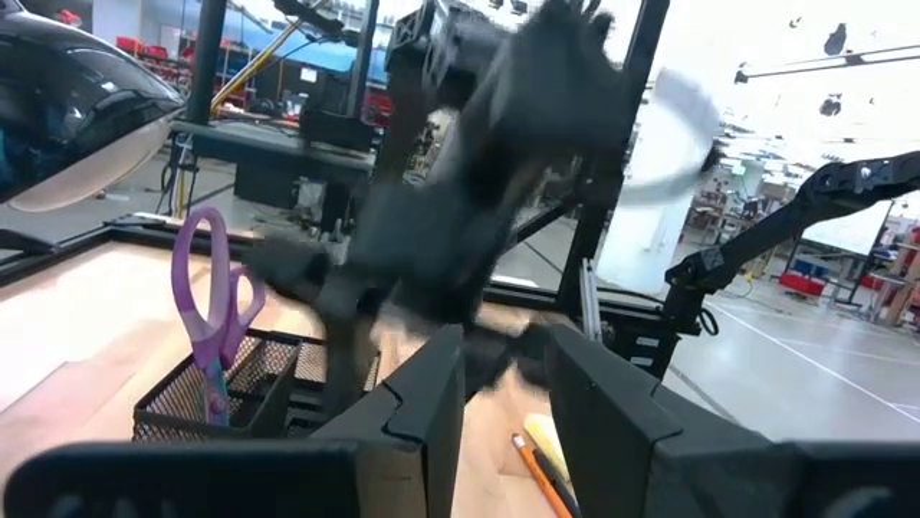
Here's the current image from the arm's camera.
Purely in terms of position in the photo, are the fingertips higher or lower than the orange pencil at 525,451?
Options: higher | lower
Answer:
higher
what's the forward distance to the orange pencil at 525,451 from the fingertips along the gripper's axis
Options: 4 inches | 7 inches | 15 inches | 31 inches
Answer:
7 inches
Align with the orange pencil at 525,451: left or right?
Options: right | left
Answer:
right
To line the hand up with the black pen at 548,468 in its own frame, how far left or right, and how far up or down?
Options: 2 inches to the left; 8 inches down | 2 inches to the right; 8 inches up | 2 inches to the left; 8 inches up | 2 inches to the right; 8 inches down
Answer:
2 inches to the right; 8 inches down
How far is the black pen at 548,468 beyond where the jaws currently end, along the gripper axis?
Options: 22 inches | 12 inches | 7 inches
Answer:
7 inches
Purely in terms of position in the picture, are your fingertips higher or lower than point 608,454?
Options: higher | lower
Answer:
higher
